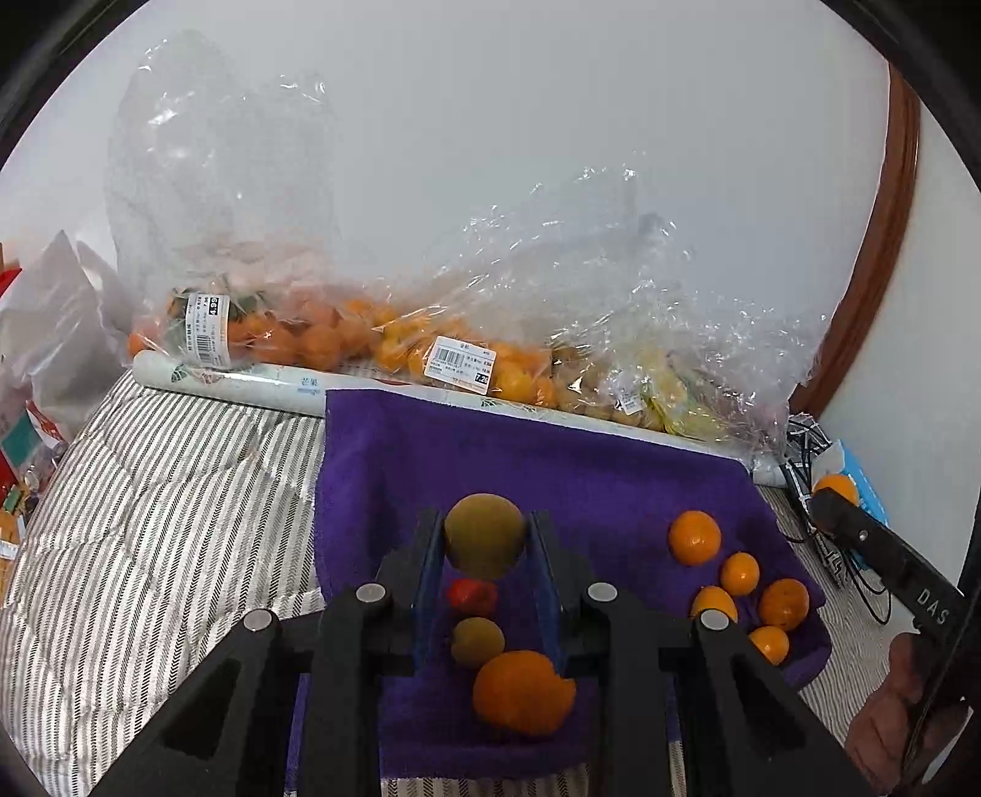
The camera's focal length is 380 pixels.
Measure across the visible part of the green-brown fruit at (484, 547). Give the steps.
Actual size ≈ 2.8 cm
Opposite edges: (484, 493), (484, 580)
Size in the image = 580 - 493 = 87 px
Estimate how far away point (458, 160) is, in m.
0.280
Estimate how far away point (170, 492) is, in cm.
17.3
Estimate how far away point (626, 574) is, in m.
0.218
